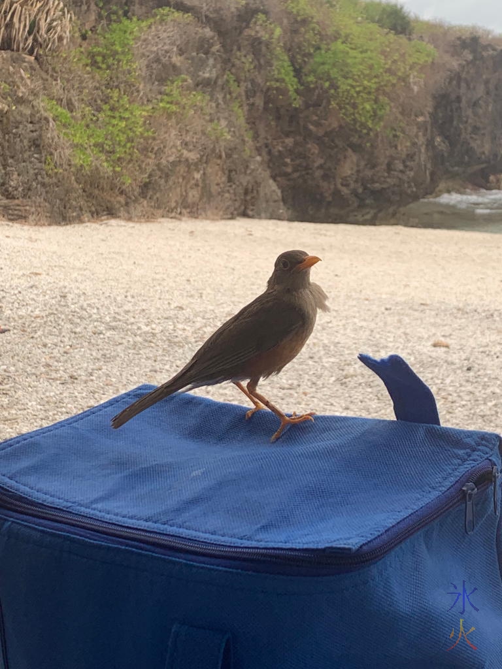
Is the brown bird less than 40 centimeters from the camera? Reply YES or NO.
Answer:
NO.
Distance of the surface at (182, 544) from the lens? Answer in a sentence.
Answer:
The distance between the lens and the surface at (182, 544) is 78.2 centimeters.
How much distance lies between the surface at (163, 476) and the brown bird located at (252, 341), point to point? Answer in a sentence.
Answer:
A string stretched from the surface at (163, 476) to the brown bird located at (252, 341) would measure 14.0 centimeters.
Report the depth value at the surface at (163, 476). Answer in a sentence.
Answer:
From where the picture was taken, the surface at (163, 476) is about 86.8 centimeters away.
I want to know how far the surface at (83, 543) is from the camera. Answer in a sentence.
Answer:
The camera sees the surface at (83, 543) at a depth of 80.7 centimeters.
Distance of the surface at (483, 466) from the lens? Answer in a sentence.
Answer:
By my estimate, the surface at (483, 466) is 84.3 centimeters from the camera.
